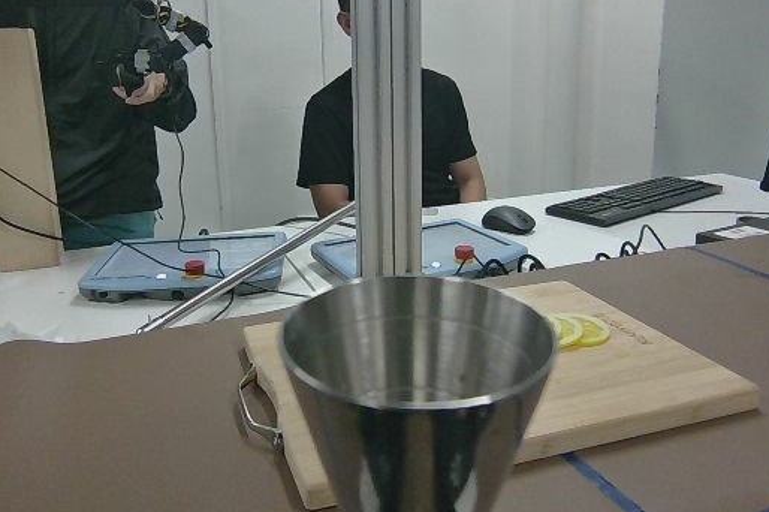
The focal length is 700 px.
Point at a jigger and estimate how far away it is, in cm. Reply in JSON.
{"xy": [419, 373], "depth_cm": 16.3}
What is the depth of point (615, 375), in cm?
51.0
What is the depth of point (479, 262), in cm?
104.7
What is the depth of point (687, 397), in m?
0.478
